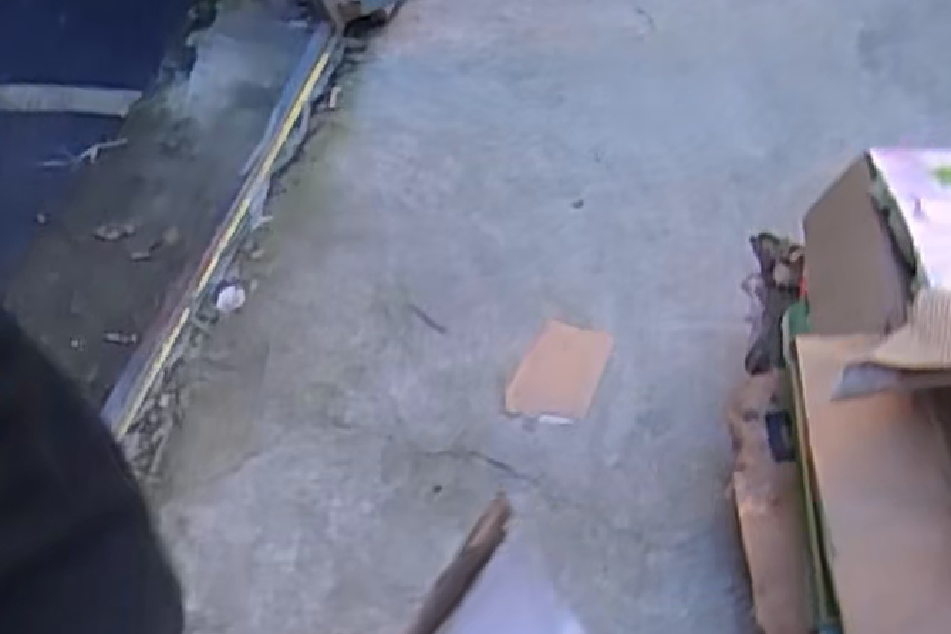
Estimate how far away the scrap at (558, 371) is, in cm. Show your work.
Edges: (574, 325), (539, 418)
True span ≈ 11.4 cm
Apparent span = √((574 - 539)² + (418 - 325)²) = 99 px
Focal length ≈ 1110 px
Depth = focal length · true span / apparent span = 1110 · 11.4 / 99 = 127.8 cm
